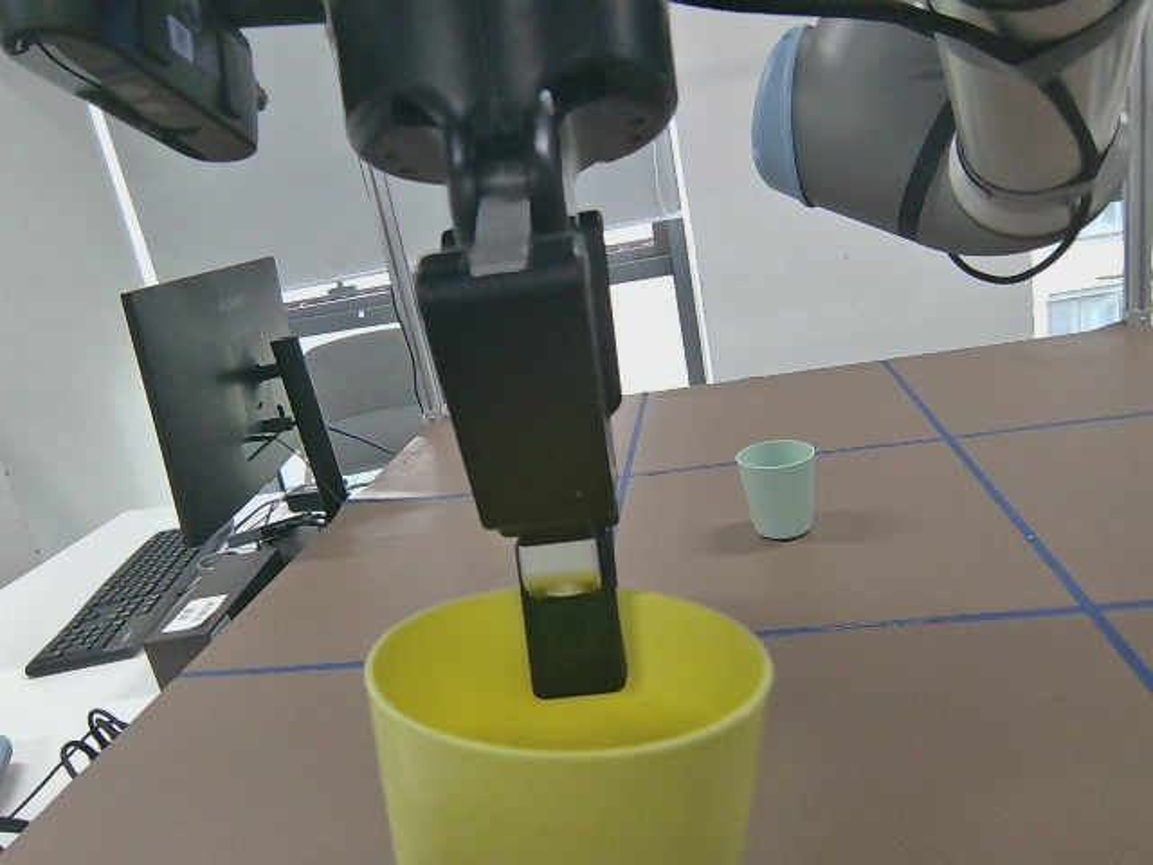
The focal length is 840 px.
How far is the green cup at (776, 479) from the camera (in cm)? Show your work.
Real size ≈ 10.3 cm
Endpoints: (776, 440), (776, 537)
Size in the image = 537 − 440 = 97 px
Distance from the camera = focal length × real size ÷ size in the image = 840 × 10.3 ÷ 97 = 89.2 cm
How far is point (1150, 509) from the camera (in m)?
0.774
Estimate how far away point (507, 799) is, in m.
0.147
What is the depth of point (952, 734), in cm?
54.5
